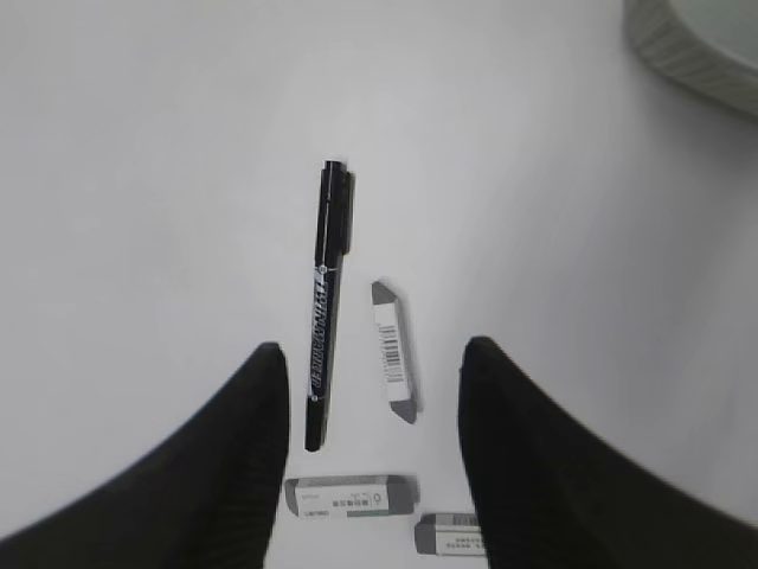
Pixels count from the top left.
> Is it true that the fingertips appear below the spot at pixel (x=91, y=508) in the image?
no
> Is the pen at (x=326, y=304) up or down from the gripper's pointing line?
down
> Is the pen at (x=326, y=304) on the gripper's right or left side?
left
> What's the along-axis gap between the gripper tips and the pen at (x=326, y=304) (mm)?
135 mm
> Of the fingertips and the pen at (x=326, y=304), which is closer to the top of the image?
the pen at (x=326, y=304)
